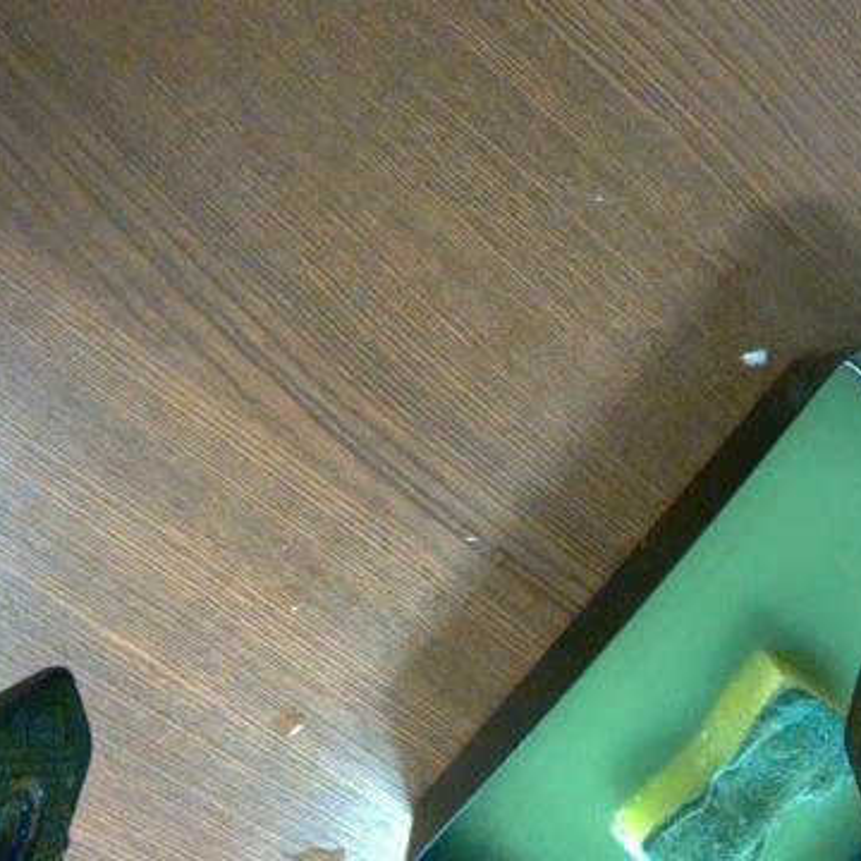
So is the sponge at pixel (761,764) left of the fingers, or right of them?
The answer is right.
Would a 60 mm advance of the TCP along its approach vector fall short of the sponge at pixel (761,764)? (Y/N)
Y
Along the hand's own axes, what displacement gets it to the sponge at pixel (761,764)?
Go 110 mm to the right, 170 mm down and 138 mm forward.
